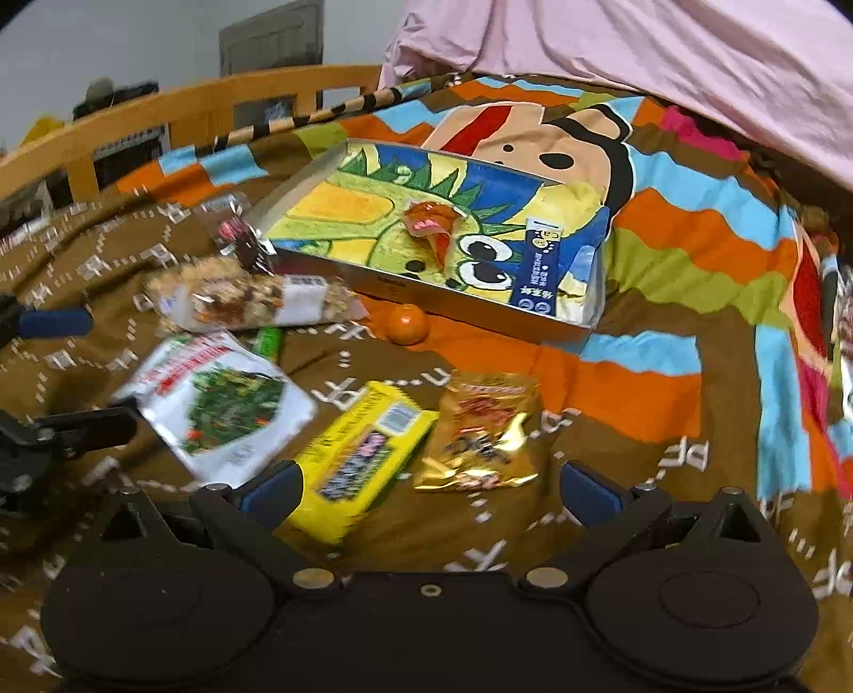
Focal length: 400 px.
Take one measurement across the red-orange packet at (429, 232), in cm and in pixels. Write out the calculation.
Actual span ≈ 4.1 cm
Endpoints: (404, 224), (449, 239)
Span in the image = √((449 − 404)² + (239 − 224)²) = 47 px
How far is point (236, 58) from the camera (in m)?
1.37
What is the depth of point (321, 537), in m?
0.18
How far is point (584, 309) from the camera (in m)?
0.33
